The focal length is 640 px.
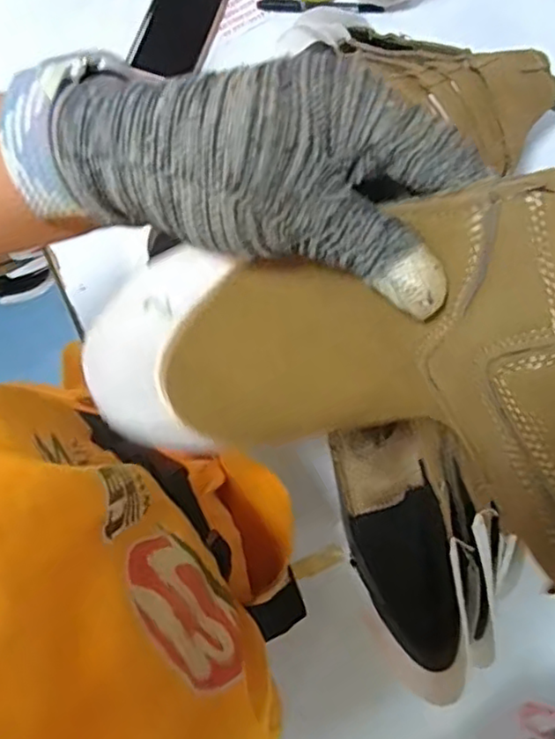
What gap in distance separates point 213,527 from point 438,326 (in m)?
0.25

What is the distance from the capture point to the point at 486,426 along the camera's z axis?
0.23m

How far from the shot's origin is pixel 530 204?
194 mm

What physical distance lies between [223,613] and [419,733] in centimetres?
36.5

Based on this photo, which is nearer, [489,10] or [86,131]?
[86,131]

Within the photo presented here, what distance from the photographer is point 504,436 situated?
0.22 meters

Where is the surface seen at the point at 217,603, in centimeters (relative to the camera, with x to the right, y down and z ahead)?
(-2.9, 11.9, 32.7)

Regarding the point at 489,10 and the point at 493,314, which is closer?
the point at 493,314

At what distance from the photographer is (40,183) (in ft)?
0.76

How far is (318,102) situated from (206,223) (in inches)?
2.06

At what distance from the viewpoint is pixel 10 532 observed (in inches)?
9.20

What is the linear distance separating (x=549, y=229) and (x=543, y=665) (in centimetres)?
53.1

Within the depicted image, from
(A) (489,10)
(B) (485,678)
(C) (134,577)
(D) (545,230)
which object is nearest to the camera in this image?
(D) (545,230)

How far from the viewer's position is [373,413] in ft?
0.98

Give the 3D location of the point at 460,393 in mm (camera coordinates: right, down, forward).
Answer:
(69, 9, 232)

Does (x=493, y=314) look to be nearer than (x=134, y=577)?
Yes

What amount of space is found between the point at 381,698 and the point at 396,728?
32 millimetres

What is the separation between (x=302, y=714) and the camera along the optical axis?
0.58m

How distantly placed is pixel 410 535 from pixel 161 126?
40.2cm

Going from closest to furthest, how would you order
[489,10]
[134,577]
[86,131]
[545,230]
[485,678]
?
[545,230] < [86,131] < [134,577] < [485,678] < [489,10]

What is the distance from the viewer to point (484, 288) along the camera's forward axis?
207 millimetres

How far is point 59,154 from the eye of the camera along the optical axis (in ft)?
0.74

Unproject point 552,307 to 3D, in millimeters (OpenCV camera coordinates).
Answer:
(90, -20, 199)
